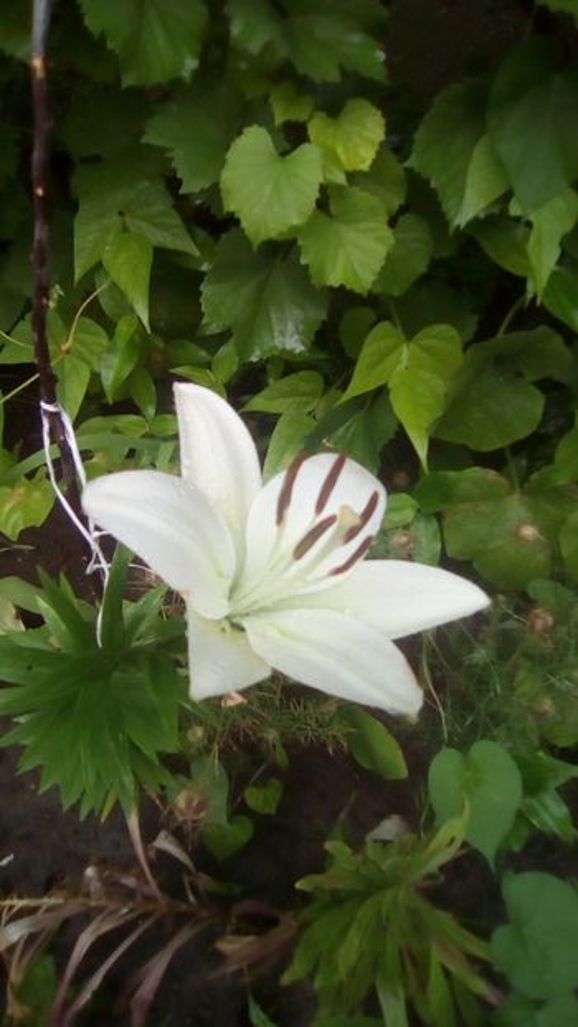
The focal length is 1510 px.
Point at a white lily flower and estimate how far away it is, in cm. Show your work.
Pixel: (278, 563)
Edge pixels: (123, 471), (420, 689)
Size in pixels = √((420 - 123)² + (689 - 471)²) = 368 px
True size ≈ 15.0 cm
Distance = focal length · true size / size in pixels = 1510 · 15.0 / 368 = 61.5 cm
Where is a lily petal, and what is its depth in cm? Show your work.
Pixel: (402, 596)
Edge pixels: (299, 596), (489, 600)
Size in pixels = √((489 - 299)² + (600 - 596)²) = 190 px
True size ≈ 7.8 cm
Distance = focal length · true size / size in pixels = 1510 · 7.8 / 190 = 62.0 cm
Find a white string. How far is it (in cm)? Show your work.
Pixel: (81, 478)
Edge pixels: (43, 400), (98, 636)
Size in pixels = √((98 - 43)² + (636 - 400)²) = 242 px
True size ≈ 11.5 cm
Distance = focal length · true size / size in pixels = 1510 · 11.5 / 242 = 71.8 cm
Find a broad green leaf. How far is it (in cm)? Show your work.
Pixel: (459, 154)
Edge pixels: (451, 86), (466, 223)
Size in pixels = √((466 - 451)² + (223 - 86)²) = 138 px
True size ≈ 7.4 cm
Distance = focal length · true size / size in pixels = 1510 · 7.4 / 138 = 81.0 cm
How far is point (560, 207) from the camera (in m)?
0.791
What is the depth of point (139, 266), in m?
0.838
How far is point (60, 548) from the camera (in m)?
0.949
